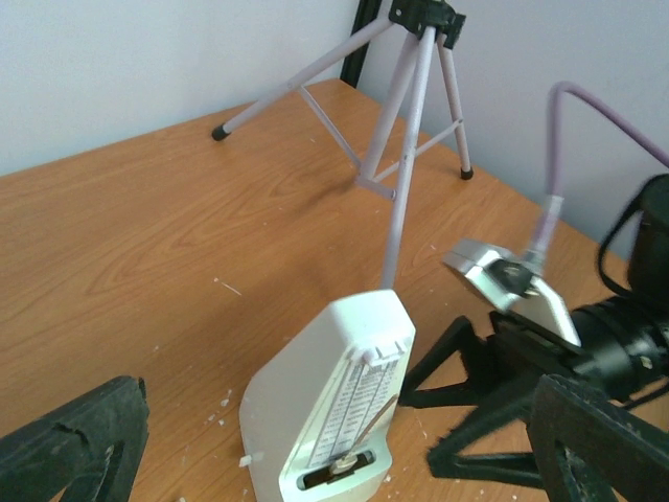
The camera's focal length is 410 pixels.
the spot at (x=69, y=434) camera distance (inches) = 2.7
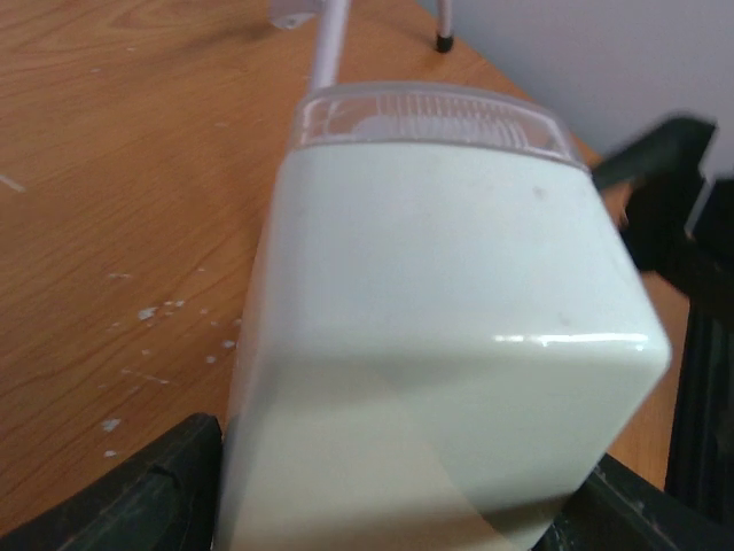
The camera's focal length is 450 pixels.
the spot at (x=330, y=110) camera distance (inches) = 2.9
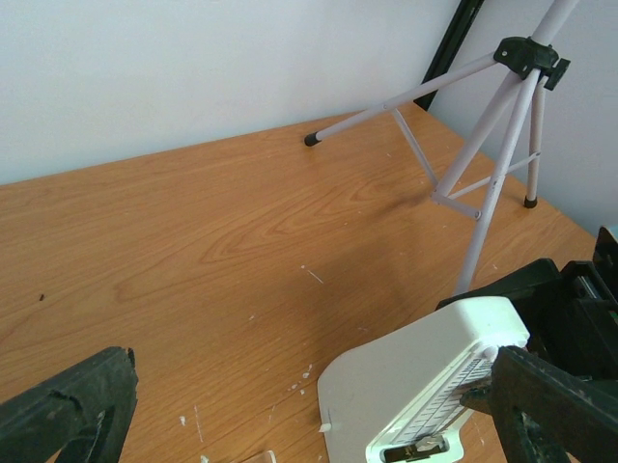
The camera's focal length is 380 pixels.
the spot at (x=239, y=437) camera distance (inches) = 12.3
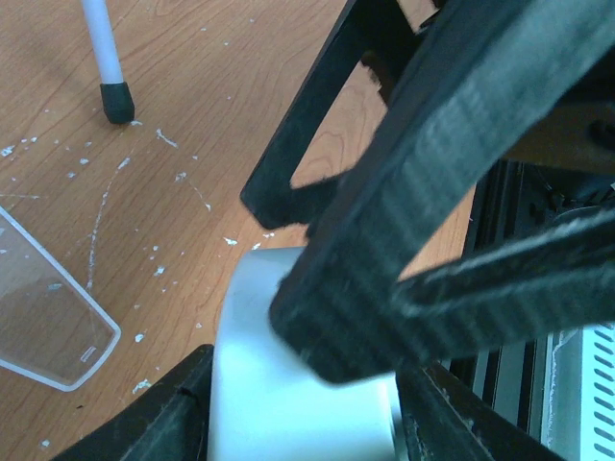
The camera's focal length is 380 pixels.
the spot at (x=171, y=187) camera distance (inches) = 10.1
